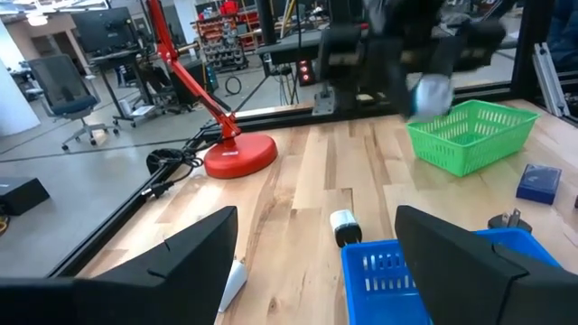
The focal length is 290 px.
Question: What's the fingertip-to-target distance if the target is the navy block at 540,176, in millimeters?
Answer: The gap is 383 millimeters.

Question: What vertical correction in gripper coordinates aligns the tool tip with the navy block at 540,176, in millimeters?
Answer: Shift 79 millimeters down.

